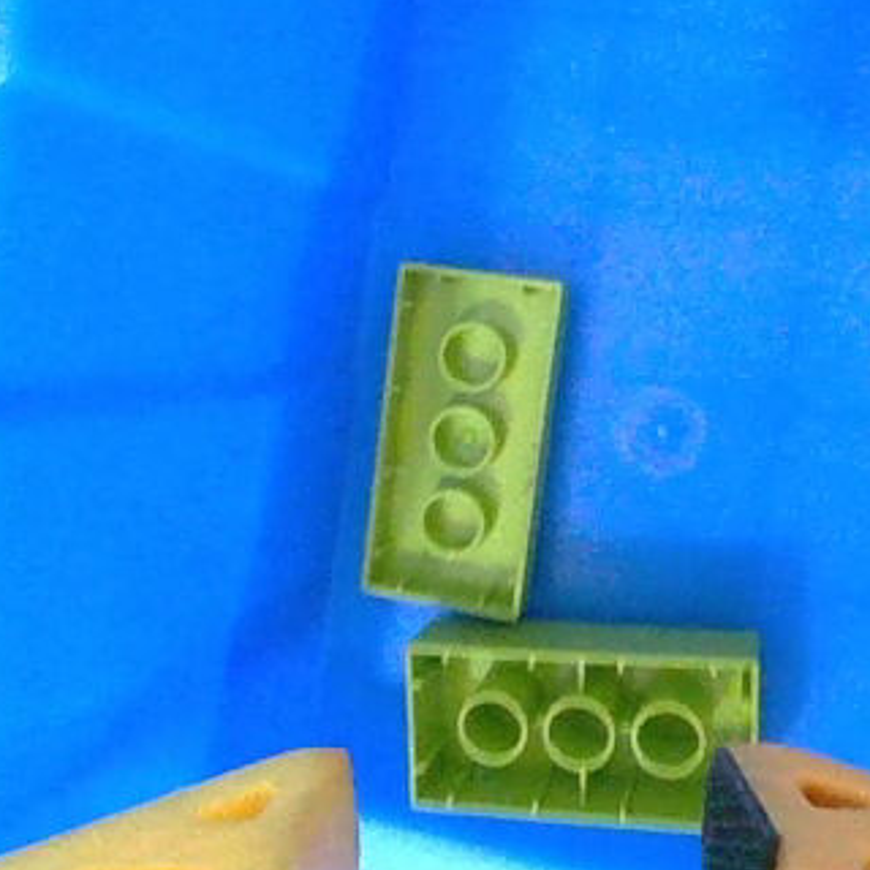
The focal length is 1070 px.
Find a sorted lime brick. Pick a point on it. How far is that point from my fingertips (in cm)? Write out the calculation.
Where the fingertips would meet: at (532, 806), depth ≈ 9.3 cm
Sorted lime brick: at (477, 333), depth ≈ 20.5 cm
Forward = object depth − fingertip depth = 20.5 − 9.3 = 11.2 cm
Right of the fingertips ≈ -0.9 cm
Down from the fingertips ≈ -4.9 cm
Total distance = √(forward² + right² + down²) = √(11.2² + (-0.9)² + (-4.9)²) = 12.3 cm
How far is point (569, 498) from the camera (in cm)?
21.2
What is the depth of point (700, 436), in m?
0.206
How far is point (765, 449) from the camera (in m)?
0.204
